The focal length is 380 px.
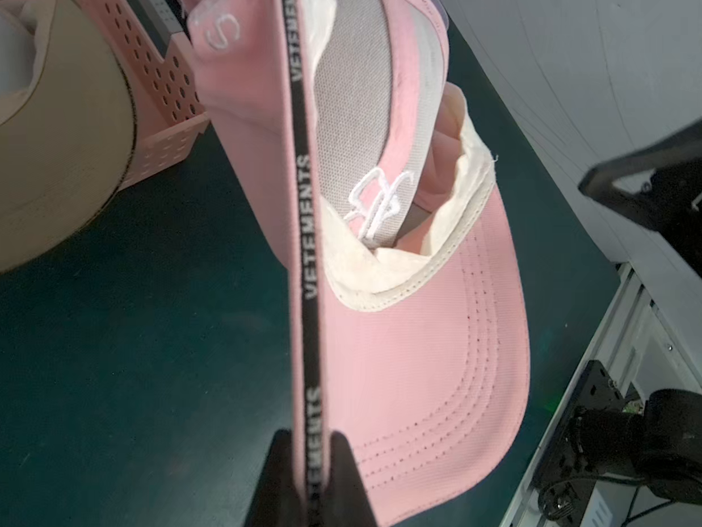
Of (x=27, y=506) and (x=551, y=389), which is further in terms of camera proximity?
(x=551, y=389)

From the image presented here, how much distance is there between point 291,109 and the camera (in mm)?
69

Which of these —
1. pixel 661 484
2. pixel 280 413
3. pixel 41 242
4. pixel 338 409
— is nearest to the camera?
pixel 338 409

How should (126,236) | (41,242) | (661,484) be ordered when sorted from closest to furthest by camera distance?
(41,242)
(126,236)
(661,484)

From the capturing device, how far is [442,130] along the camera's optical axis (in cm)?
19.5

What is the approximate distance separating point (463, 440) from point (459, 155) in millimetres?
122

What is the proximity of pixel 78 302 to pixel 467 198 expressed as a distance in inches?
10.64

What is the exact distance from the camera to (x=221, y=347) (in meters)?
0.31

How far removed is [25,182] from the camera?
0.18 m

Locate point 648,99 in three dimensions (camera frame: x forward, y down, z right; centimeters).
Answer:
(54.8, -20.9, 39.7)

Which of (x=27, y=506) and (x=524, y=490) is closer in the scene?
(x=27, y=506)

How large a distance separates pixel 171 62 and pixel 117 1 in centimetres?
7.3

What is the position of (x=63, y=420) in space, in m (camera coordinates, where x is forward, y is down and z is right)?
(0.244, 0.099, -0.194)

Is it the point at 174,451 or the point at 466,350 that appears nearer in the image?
the point at 466,350

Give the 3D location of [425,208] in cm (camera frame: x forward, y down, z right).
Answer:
(18.8, -2.5, 3.5)

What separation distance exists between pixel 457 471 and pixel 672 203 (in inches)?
7.49

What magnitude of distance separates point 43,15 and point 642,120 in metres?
0.69

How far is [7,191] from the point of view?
0.18 metres

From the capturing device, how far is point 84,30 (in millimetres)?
213

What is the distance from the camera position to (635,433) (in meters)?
0.45

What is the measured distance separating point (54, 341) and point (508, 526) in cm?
45.3

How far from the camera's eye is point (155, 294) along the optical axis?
29.0cm

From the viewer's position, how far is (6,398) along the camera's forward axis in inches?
9.06
